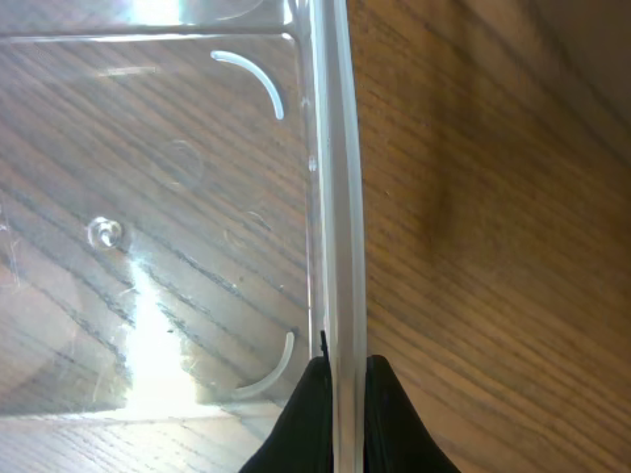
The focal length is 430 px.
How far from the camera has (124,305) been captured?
0.19 meters

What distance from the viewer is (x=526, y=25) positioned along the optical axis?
0.562 feet

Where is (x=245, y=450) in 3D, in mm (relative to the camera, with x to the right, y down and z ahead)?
(-31, 96, 194)

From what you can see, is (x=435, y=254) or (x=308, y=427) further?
(x=435, y=254)

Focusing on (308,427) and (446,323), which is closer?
(308,427)

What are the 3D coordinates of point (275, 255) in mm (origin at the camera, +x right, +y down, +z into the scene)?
(-17, 8, 185)

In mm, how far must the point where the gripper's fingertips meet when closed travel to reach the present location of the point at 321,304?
92

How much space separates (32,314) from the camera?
19.2 cm

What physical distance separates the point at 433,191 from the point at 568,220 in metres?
0.06

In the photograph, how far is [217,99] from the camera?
0.589ft

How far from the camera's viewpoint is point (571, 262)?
18.0 cm

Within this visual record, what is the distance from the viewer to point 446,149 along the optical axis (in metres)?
0.18

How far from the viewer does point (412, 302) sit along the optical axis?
18.4 cm

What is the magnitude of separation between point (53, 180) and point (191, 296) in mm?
75

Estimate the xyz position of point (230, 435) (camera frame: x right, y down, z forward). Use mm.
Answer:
(-38, 89, 193)

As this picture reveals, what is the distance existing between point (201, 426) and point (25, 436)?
0.08m

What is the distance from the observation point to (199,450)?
195mm

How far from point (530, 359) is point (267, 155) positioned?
5.77 inches

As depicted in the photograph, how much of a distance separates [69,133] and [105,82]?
0.03 metres

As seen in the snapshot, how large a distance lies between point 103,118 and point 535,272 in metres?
0.20

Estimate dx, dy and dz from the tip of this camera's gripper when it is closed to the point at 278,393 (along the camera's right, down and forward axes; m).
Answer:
(-0.022, 0.035, 0.096)

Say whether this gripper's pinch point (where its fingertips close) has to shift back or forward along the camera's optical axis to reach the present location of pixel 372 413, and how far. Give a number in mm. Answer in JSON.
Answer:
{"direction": "back", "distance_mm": 26}

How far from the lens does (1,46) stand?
0.18 m

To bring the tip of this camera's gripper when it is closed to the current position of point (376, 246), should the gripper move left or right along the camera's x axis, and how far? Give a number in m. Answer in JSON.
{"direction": "right", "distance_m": 0.020}
